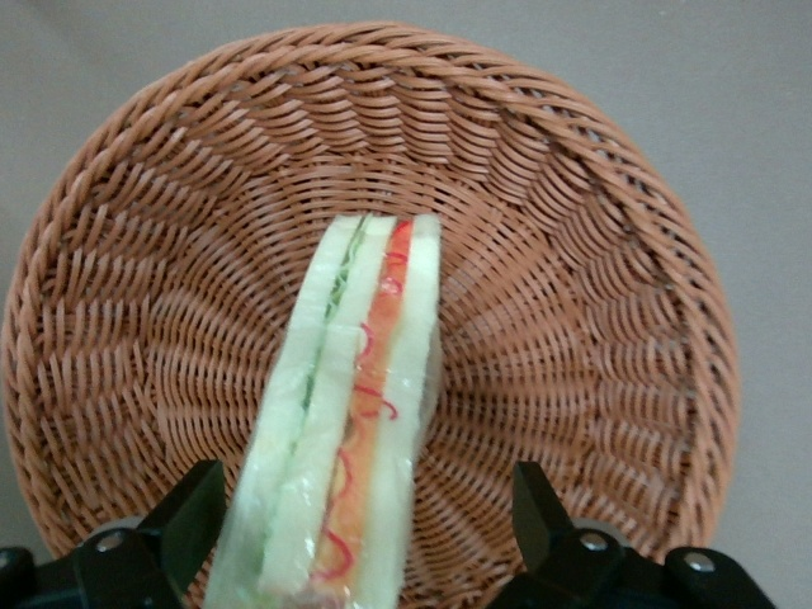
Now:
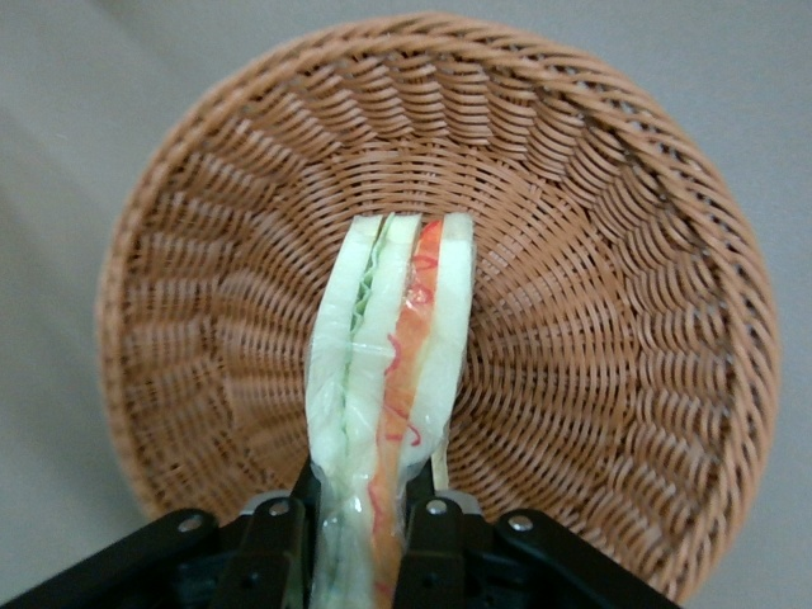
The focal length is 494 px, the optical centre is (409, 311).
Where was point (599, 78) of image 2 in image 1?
[566, 103]
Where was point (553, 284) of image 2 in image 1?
[514, 312]
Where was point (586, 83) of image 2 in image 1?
[553, 107]
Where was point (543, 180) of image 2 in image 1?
[504, 203]
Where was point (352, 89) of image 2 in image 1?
[301, 99]
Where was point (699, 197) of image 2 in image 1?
[664, 231]
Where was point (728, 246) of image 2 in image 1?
[692, 282]
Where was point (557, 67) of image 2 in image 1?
[523, 90]
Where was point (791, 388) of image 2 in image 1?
[740, 415]
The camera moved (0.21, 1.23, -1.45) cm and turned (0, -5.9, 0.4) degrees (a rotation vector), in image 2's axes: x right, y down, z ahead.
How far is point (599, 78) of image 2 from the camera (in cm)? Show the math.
Match in image 1: (566, 103)
Lens distortion: small
With the camera's turn undone = (566, 103) rotated by (0, 5.9, -0.4) degrees = (623, 94)
Disparity in x = 623 − 599 = 24 px
Pixels from centre = 623 − 409 = 214 px
Depth = (focal length × move right − pixels from centre × move ahead) / disparity = (494 × 0.21 − 214 × (-1.45)) / 24 = (103.74 − (-310.3)) / 24 = 414.04 / 24 = 17.3 cm
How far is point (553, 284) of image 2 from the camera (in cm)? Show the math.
Match in image 1: (514, 312)
Lens distortion: small
With the camera's turn undone = (514, 312) rotated by (0, 5.9, -0.4) degrees = (569, 311)
Disparity in y = 311 − 284 = 27 px
Pixels from centre = 311 − 311 = 0 px
Depth = (focal length × move down − pixels from centre × move ahead) / disparity = (494 × 1.23 − 0 × (-1.45)) / 27 = (607.62 − 0) / 27 = 607.62 / 27 = 22.5 cm
